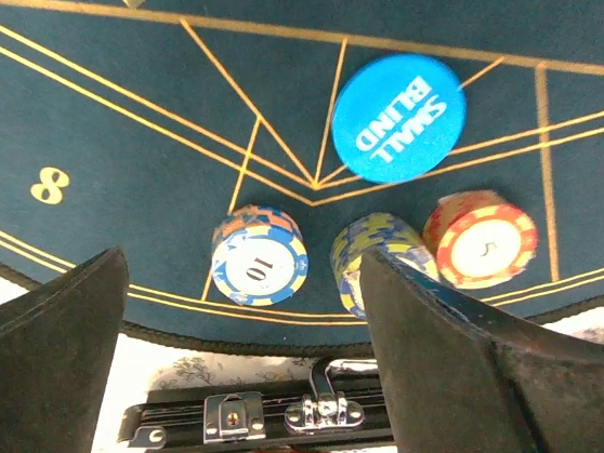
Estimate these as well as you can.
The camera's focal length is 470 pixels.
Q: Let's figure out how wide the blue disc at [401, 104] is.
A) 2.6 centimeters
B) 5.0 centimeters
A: B) 5.0 centimeters
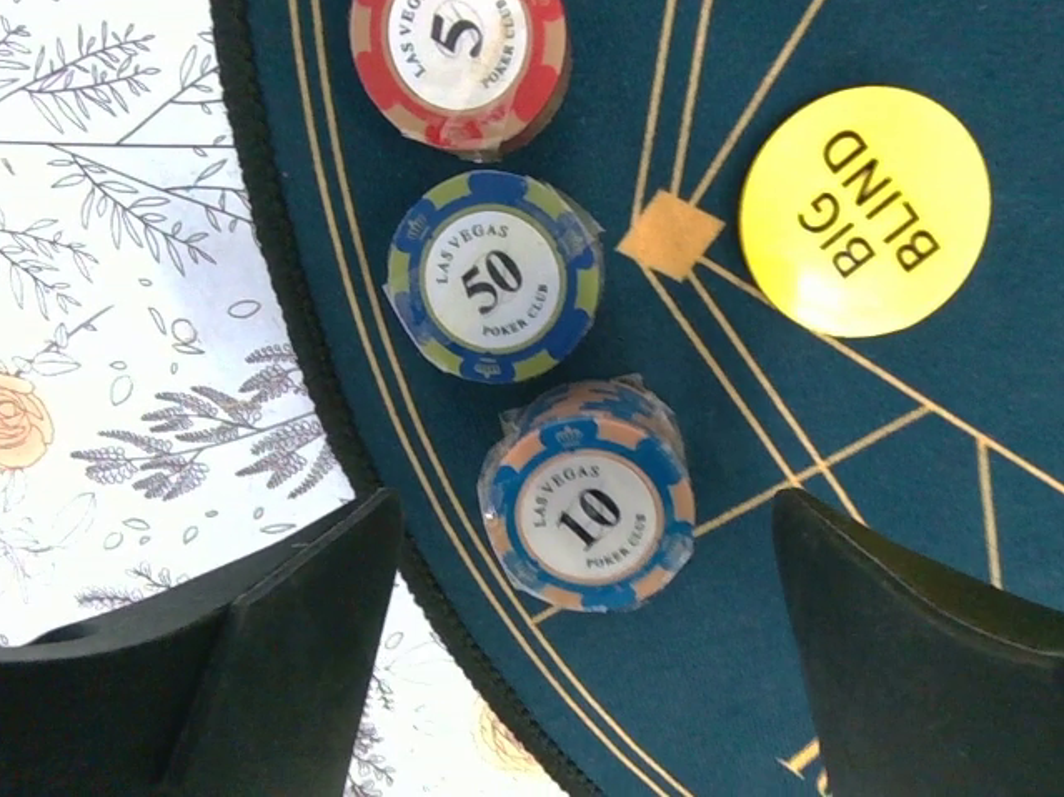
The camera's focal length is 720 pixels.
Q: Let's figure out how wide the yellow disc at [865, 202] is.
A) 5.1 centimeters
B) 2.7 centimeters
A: A) 5.1 centimeters
